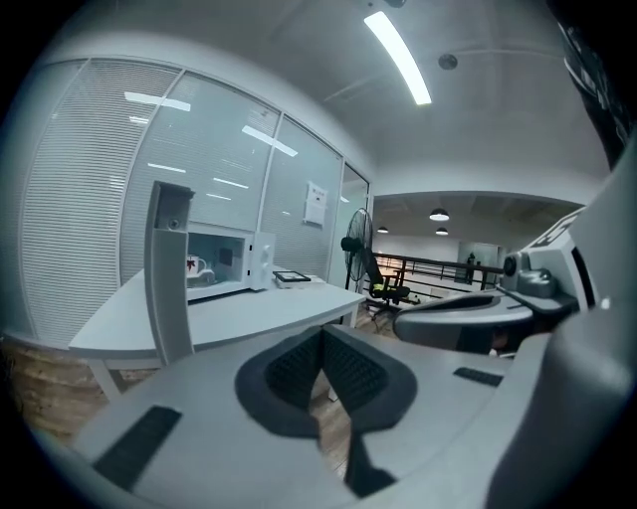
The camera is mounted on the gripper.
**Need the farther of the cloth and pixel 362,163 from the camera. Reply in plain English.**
No cloth in view, so I can't say.

**Judge whether pixel 300,160 lies more than 3 ft away from the camera. Write 1 for yes and 0 for no.**
1

